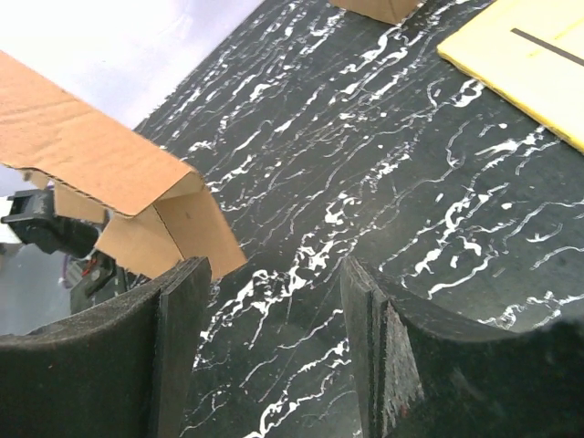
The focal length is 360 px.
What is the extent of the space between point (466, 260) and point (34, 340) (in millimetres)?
322

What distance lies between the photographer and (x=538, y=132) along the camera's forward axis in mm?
331

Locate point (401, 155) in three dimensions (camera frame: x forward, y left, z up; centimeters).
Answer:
(40.1, -12.1, 7.5)

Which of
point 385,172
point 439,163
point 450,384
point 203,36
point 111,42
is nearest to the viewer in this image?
point 450,384

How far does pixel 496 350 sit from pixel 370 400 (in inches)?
2.61

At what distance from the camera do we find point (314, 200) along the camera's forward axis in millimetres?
437

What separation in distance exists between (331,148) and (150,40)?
0.541 m

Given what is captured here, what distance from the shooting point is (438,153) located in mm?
377

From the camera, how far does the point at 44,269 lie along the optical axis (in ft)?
2.429

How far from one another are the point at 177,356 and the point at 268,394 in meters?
0.275

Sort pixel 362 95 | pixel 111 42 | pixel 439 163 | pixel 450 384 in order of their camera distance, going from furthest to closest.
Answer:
pixel 111 42, pixel 362 95, pixel 439 163, pixel 450 384

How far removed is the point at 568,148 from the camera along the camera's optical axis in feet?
1.022

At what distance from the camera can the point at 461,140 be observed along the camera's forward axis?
1.212 ft

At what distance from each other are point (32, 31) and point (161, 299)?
0.815m

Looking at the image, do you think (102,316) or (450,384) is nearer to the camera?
(450,384)

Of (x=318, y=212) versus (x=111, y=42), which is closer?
(x=318, y=212)

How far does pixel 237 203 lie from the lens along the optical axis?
0.509 metres

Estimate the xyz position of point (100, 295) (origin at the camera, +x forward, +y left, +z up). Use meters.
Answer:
(0.590, 0.318, -0.121)

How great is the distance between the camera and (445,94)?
1.332 feet

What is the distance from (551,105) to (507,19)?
0.135m

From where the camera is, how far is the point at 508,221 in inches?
12.21

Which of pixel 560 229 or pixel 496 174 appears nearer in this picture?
pixel 560 229

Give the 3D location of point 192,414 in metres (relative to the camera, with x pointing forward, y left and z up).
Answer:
(0.391, 0.110, -0.211)
